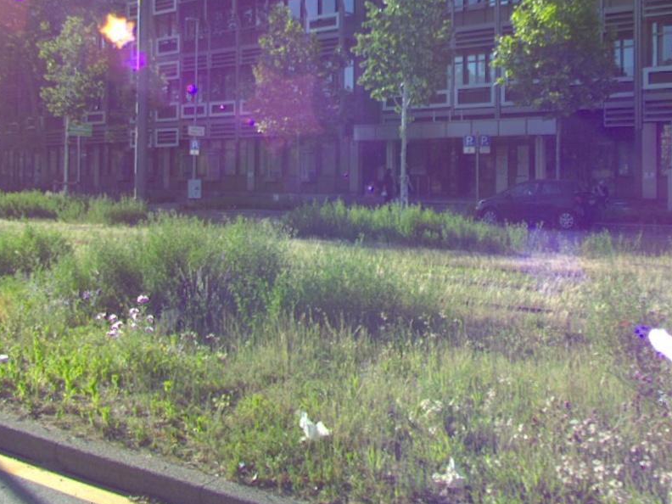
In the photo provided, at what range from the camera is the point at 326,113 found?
119 ft

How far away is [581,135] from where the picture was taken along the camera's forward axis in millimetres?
35072

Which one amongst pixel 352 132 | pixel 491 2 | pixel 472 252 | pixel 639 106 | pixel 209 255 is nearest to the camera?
pixel 209 255

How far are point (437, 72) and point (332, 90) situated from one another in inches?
725

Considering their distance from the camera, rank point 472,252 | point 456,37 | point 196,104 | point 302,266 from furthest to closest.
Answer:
point 196,104
point 456,37
point 472,252
point 302,266

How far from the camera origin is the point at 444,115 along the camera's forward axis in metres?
41.6

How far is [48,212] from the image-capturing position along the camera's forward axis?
22.5 m

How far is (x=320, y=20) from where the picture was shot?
42861 mm

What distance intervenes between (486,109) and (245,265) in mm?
33709

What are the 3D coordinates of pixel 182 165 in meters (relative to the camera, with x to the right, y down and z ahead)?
(-9.56, -5.18, 51.75)

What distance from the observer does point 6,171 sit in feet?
229

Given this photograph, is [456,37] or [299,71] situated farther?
[299,71]

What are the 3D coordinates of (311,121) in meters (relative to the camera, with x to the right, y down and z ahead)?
(-1.07, -5.49, 36.17)

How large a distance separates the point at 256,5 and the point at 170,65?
6.70m

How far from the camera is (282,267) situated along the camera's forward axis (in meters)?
8.04

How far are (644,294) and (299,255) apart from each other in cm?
383

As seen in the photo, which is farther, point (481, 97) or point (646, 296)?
point (481, 97)

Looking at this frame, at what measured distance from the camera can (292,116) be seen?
3840 cm

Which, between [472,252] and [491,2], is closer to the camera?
[472,252]

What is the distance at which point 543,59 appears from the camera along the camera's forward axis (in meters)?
27.5

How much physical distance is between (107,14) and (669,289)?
47.1 metres

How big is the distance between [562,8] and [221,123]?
951 inches

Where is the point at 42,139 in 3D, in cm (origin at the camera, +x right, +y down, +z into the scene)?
(-1817, -671, 5121)
